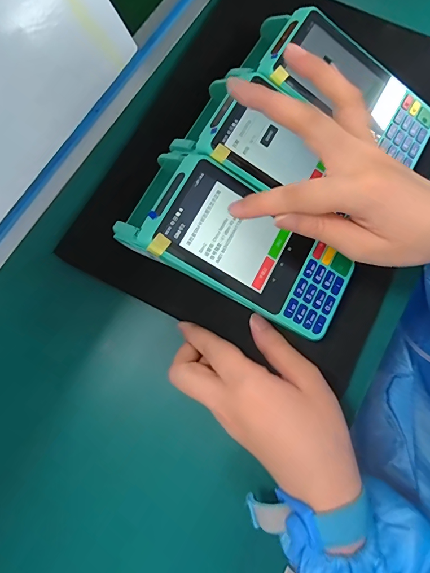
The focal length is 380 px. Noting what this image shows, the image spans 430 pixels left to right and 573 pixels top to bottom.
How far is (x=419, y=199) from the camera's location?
0.204 m

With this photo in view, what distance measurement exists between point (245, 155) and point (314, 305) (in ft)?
0.386

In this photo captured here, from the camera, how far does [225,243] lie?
0.840 feet

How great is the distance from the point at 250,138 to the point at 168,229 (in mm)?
89

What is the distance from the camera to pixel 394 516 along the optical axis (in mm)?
249

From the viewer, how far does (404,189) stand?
203 mm

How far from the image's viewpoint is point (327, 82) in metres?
0.198

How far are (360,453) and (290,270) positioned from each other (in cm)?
23.1

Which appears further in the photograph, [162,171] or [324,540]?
[162,171]

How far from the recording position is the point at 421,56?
0.329 m

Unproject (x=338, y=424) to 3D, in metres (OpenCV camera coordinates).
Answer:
(0.076, 0.083, 0.238)

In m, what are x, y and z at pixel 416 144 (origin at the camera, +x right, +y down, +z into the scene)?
(0.167, -0.117, 0.292)

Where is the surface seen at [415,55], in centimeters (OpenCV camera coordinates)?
(19.3, -22.2, 33.0)

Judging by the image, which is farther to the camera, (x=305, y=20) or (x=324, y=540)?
(x=305, y=20)

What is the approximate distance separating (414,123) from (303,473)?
27.4cm

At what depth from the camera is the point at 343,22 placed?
0.337m

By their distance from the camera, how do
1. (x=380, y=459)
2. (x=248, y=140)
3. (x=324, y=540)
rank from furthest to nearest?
(x=380, y=459) → (x=248, y=140) → (x=324, y=540)

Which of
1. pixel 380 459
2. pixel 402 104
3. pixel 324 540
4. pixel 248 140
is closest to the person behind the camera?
pixel 324 540

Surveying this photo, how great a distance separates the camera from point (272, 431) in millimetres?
232

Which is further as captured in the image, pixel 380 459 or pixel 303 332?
pixel 380 459

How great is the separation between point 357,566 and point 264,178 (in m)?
0.237

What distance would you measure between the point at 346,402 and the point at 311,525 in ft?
0.295

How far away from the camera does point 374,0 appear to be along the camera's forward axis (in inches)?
19.71
